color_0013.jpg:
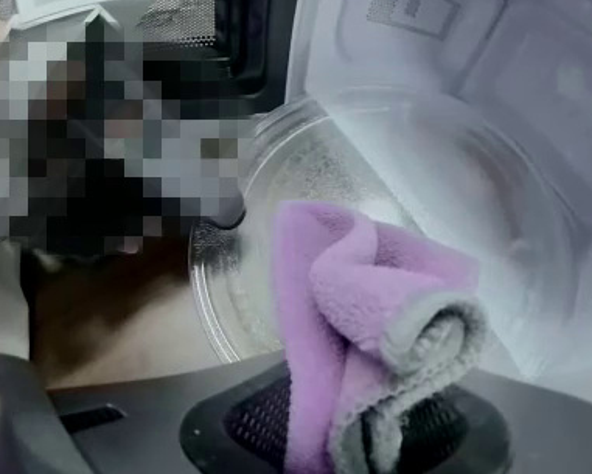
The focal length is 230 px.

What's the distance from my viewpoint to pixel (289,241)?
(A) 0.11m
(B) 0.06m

A

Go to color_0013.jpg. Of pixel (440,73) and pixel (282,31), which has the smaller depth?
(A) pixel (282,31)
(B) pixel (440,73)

A

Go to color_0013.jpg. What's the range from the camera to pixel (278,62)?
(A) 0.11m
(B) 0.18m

B

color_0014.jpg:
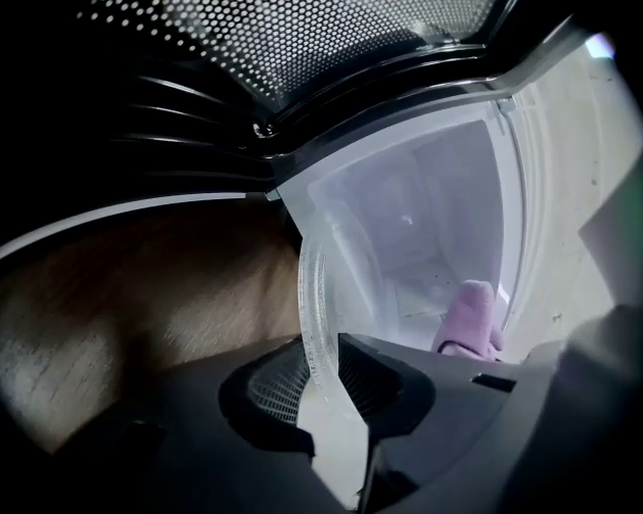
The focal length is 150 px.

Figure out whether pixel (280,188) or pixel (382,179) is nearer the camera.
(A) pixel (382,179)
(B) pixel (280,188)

B

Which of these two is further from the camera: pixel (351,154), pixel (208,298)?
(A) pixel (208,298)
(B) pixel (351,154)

B

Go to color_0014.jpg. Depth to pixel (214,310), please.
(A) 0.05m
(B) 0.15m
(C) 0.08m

C

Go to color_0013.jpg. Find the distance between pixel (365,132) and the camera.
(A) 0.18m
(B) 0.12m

A

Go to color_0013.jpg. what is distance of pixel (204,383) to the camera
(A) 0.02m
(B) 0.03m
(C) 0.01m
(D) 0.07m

D

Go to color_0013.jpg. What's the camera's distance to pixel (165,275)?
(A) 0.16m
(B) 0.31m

A

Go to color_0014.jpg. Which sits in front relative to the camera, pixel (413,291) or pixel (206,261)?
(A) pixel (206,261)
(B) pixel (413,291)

A

